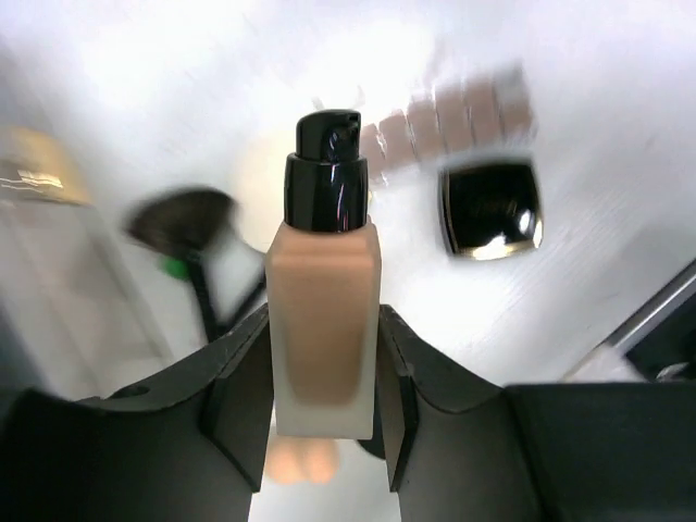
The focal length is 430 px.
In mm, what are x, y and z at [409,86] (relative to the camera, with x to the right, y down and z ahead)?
(45, -137, 322)

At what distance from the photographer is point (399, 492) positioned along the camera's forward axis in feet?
0.311

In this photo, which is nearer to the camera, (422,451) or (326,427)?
(422,451)

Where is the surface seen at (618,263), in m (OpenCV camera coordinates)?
(0.204, -0.003, 0.321)

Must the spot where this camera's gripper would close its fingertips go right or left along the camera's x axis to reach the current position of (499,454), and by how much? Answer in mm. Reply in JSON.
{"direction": "right", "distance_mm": 21}

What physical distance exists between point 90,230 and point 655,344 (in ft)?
1.455

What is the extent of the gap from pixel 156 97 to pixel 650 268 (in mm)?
402

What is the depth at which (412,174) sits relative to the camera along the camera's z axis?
1.051 feet

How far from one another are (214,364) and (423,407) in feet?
0.152

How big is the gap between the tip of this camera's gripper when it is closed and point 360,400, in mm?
32

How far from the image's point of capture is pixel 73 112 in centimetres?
32.9

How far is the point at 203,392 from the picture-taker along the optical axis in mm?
73

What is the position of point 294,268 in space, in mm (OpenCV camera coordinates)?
(-16, 0, 119)

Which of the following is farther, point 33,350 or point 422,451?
point 33,350

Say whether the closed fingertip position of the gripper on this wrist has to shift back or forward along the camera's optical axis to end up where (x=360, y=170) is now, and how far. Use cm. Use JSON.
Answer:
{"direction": "back", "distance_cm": 2.7}

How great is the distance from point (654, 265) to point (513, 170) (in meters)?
0.134

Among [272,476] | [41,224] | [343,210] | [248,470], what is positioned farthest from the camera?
[41,224]

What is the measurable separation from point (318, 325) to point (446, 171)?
22.5cm

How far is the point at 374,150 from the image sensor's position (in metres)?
0.317

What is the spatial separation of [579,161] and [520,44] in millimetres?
100

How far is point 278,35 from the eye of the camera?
1.063ft

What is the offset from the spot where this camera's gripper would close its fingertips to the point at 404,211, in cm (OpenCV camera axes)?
(4.6, -5.8, 17.4)

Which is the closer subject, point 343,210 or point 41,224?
point 343,210

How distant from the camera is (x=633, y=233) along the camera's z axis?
32.1 centimetres

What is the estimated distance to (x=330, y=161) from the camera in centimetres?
11.7

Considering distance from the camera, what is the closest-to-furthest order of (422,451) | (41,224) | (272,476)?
(422,451) < (272,476) < (41,224)

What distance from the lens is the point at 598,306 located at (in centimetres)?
32.2
